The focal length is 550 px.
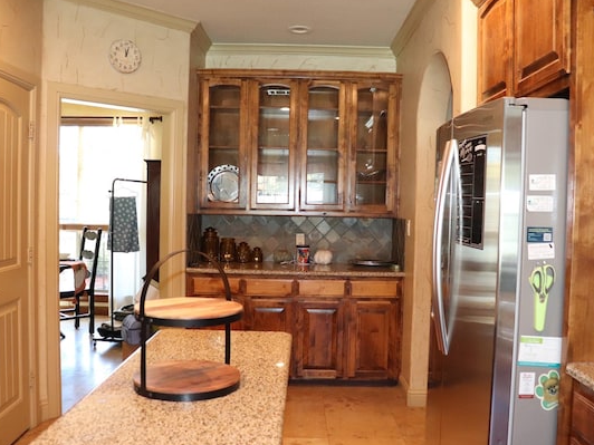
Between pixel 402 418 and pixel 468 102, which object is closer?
pixel 468 102

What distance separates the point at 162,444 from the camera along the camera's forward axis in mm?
1175

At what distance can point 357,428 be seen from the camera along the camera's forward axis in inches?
135

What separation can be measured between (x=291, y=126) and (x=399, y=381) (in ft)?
7.11

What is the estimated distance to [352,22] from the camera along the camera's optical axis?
3956 mm

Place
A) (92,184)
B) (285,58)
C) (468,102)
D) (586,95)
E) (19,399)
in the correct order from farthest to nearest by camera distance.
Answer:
(92,184)
(285,58)
(19,399)
(468,102)
(586,95)

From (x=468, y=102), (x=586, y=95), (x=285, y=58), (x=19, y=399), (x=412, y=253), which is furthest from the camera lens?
(x=285, y=58)

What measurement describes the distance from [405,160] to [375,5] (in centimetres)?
114

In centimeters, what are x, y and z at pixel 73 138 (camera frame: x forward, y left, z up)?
(648, 262, 98)

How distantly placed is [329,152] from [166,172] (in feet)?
4.29

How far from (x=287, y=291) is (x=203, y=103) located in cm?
162

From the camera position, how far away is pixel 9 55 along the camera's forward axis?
3033 mm

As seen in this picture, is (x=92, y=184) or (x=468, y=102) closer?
(x=468, y=102)

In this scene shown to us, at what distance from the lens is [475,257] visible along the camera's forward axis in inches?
75.6

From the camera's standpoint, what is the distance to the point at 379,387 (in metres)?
4.18

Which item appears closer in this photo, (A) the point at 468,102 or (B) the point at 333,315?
(A) the point at 468,102

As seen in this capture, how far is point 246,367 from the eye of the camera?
1.73m

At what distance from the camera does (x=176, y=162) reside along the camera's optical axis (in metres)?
4.02

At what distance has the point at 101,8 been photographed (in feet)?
11.8

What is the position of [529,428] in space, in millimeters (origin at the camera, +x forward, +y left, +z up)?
(1751, -749, -664)

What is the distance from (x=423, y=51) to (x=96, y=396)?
2986 millimetres

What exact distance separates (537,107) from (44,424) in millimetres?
3333

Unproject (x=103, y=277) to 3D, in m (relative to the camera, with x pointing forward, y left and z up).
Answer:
(6.63, 2.32, -0.66)
